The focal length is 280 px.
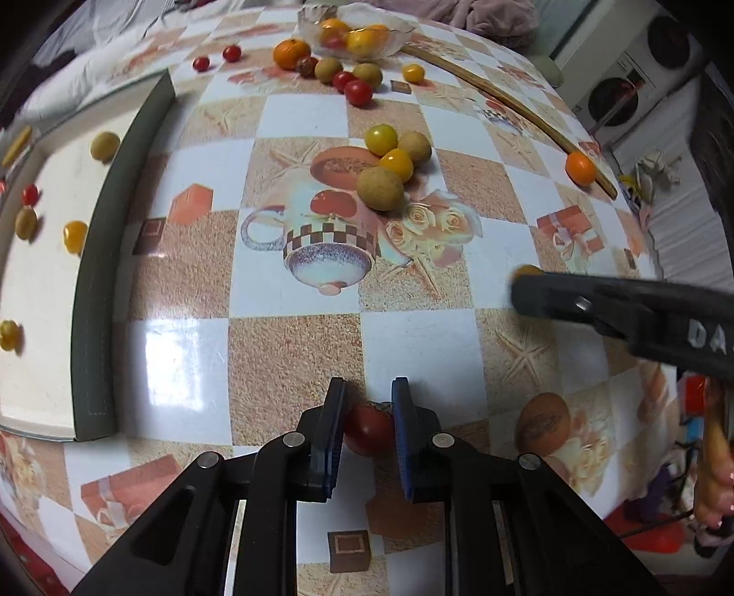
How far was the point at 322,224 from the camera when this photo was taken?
0.491 ft

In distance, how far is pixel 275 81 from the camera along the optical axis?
0.181 metres

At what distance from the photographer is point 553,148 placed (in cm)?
23.7

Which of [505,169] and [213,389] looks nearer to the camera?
[213,389]

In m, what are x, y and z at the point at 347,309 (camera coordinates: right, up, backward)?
(-0.011, 0.002, -0.140)

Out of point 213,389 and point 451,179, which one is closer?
point 213,389

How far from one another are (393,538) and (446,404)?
77 millimetres

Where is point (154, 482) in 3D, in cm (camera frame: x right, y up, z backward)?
(-11.1, -8.8, -9.5)

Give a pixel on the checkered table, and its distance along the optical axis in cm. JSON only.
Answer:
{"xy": [293, 349], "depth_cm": 13.0}

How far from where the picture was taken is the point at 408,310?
0.146 m

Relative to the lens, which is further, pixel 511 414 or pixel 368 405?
pixel 511 414

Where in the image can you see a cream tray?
(46,256)

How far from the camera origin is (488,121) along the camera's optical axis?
21.8 centimetres

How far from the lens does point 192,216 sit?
136 mm

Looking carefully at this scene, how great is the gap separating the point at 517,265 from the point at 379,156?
120mm

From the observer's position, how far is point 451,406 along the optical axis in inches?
5.39

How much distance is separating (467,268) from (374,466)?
0.121 metres

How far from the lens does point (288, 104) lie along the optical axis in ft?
0.570

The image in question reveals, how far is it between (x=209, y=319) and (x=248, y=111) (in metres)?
0.167
